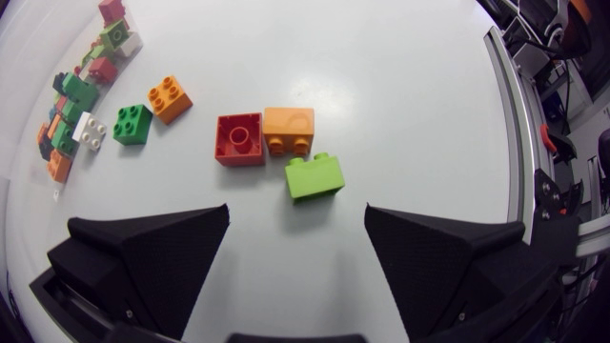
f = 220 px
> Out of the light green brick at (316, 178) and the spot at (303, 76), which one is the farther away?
The spot at (303, 76) is more distant.
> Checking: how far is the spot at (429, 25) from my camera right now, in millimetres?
Depth: 225 millimetres.
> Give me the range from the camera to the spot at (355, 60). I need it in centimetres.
I'd estimate 19.1 centimetres.
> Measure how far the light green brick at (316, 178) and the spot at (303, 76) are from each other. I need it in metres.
About 0.104 metres.
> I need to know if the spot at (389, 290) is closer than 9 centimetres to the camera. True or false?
false
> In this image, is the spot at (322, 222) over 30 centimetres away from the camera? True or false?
false
